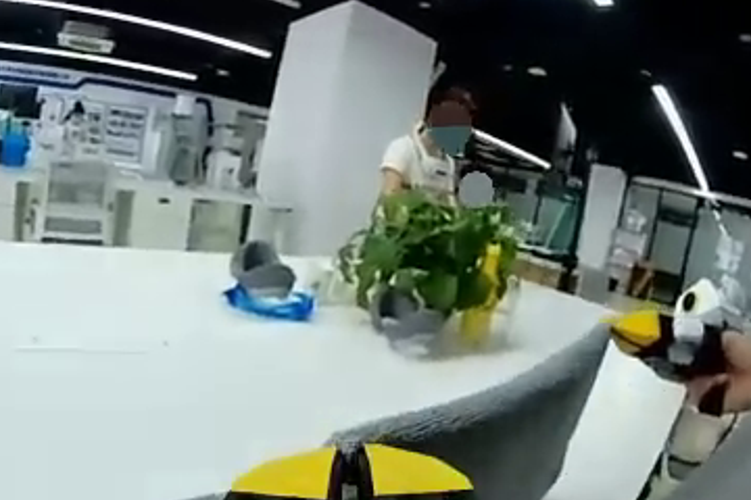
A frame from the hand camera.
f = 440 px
Operator: Does the potted plant measure less than 0.9 feet from side to side? Reply YES or NO.
Robot: NO
Operator: Please tell me the depth of the potted plant as seen from the camera. No need to be exact.
Robot: 3 feet
Operator: Say the depth of the white column located at (x=355, y=67). No need to be exact.
Robot: 12 feet
